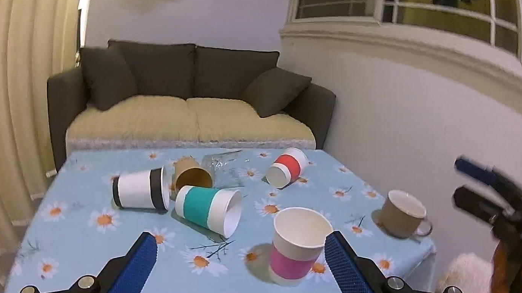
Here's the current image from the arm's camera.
(1) Check the length of the teal-banded cup at column 209, row 209. Use a full sentence.
Solution: The longest visible dimension of the teal-banded cup at column 209, row 209 is 4.3 inches.
(2) How much is the width of the red-banded cup at column 287, row 167? Use a full sentence.
Solution: The physical width of the red-banded cup at column 287, row 167 comes out to 2.6 inches.
(3) Of the teal-banded cup at column 209, row 209 and the pink-banded paper cup at column 296, row 247, which lies nearer to the camera? Use a full sentence.
Solution: When the teal-banded cup at column 209, row 209 and the pink-banded paper cup at column 296, row 247 are compared by distance to the camera, the closer is the pink-banded paper cup.
(4) Is the teal-banded cup at column 209, row 209 small enough across to fit a 1 inch opening?
Solution: Nope
(5) Out of the brown cup at column 192, row 175 and the red-banded cup at column 287, row 167, which is closer in? Use a full sentence.
Solution: Of the brown cup at column 192, row 175 and the red-banded cup at column 287, row 167, the one in front from the camera's view is the brown cup.
(6) Identify the one closer to the camera: the tan mug or the daisy cloth. Use a full sentence.
Solution: Of the tan mug and the daisy cloth, the lower depth value goes to the daisy cloth.
